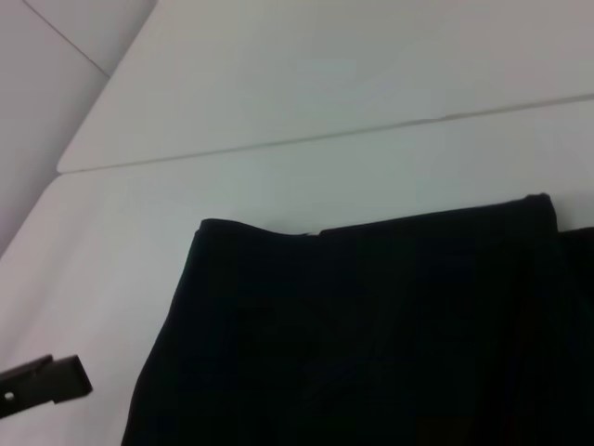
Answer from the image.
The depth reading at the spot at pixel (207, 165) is 53.5 centimeters.
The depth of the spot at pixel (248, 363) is 35.1 centimeters.
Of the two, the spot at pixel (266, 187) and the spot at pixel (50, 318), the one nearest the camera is the spot at pixel (266, 187).
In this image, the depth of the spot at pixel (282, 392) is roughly 33.0 centimeters.
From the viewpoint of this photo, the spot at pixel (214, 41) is 69.0 centimeters away.
